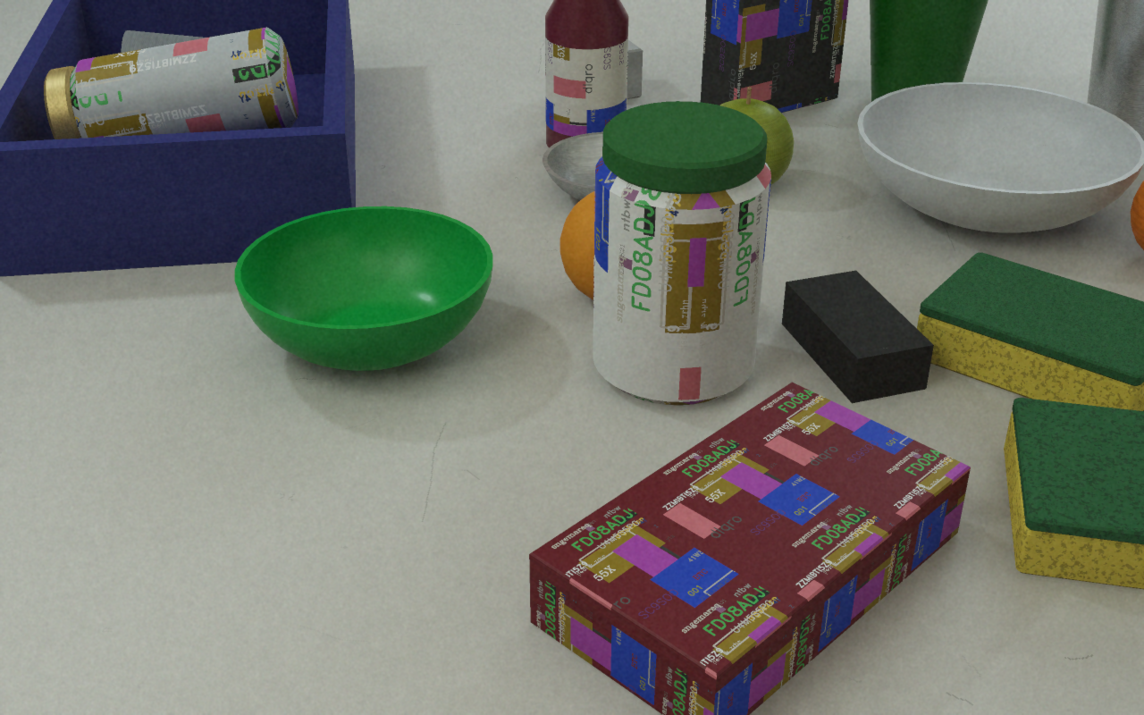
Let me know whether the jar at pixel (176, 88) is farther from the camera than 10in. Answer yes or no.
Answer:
Yes.
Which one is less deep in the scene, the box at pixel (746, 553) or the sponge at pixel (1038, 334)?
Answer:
The box.
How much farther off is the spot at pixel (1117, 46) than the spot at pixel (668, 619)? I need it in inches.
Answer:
15.9in.
